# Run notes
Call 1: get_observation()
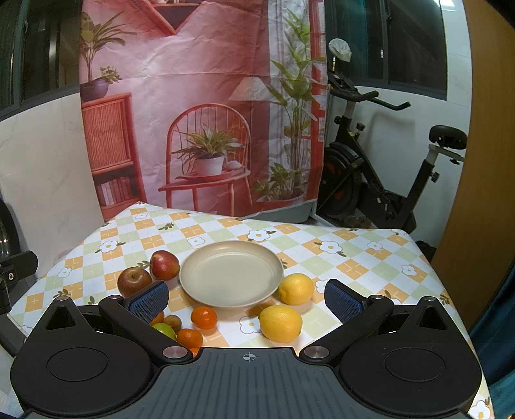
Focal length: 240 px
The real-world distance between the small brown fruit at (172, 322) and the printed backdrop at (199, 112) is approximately 88.6 cm.
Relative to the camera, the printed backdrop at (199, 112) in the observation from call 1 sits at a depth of 95.2 cm.
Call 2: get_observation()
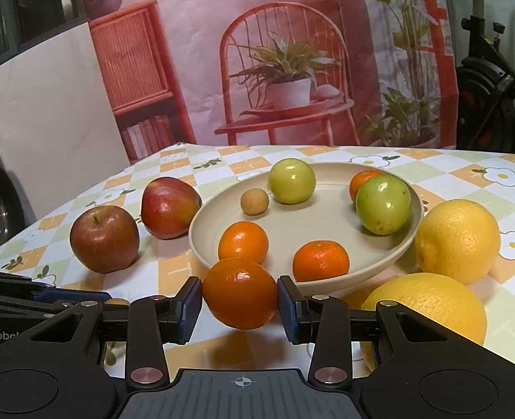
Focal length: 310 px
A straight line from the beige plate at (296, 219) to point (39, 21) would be 150.5 cm long.
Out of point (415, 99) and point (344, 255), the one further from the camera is point (415, 99).
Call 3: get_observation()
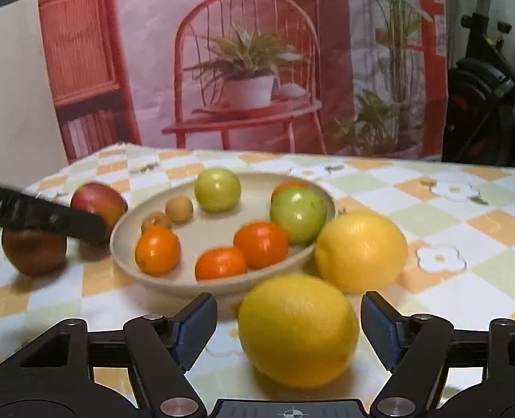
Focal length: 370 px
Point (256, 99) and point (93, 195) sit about 75.0 cm from each other.
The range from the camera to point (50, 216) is 17.6 cm.
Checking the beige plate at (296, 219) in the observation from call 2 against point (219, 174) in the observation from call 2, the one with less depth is the beige plate at (296, 219) in the observation from call 2.
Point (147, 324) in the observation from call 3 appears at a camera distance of 9.5 cm.
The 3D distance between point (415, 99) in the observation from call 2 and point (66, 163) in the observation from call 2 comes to 139.8 cm.
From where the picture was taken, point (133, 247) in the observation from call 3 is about 31.6 cm away.
